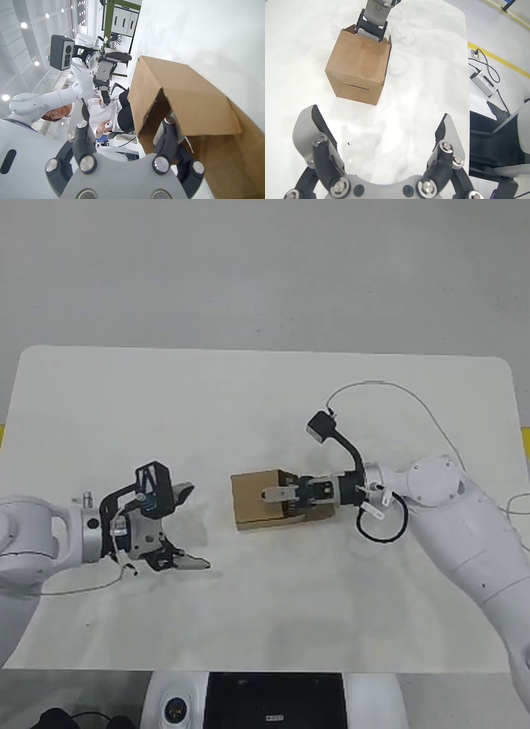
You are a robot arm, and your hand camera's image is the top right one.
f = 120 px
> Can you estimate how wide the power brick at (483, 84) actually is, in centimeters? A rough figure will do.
My estimate is 13 centimeters.
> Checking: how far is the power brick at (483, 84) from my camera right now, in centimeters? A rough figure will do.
I'd say 114 centimeters.
